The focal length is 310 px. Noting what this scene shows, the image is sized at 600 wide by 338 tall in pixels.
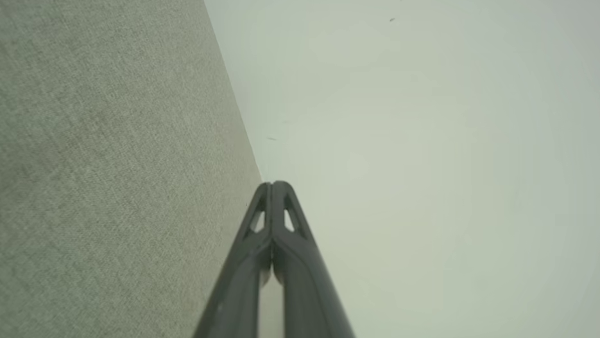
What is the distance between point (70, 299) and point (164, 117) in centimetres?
15.2

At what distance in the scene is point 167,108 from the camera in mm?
252

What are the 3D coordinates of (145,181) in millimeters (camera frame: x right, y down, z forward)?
(-110, 9, 212)

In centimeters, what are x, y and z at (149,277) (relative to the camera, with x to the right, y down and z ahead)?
(-10.3, 7.4, 20.0)

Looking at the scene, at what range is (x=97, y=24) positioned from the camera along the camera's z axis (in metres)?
0.18

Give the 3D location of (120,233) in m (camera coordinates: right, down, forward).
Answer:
(-0.111, 0.040, 0.179)

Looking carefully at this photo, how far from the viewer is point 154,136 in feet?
0.75

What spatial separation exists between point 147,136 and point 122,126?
0.03m

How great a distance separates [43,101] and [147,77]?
0.10 metres

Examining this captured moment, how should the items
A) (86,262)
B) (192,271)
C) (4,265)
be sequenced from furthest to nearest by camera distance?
(192,271) → (86,262) → (4,265)

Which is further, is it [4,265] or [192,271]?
[192,271]

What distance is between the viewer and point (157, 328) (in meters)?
0.20

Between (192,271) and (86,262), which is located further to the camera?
(192,271)

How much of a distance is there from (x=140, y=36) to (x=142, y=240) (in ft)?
0.51

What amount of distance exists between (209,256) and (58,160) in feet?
0.58

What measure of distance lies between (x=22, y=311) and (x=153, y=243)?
9.5 centimetres

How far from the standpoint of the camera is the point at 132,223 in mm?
191

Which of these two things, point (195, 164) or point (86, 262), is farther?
point (195, 164)

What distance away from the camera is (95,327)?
151mm

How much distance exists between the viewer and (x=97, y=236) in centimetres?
16.1

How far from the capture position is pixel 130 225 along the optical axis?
189 mm

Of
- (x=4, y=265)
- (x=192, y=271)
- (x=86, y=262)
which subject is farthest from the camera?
(x=192, y=271)

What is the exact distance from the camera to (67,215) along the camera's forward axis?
0.14m
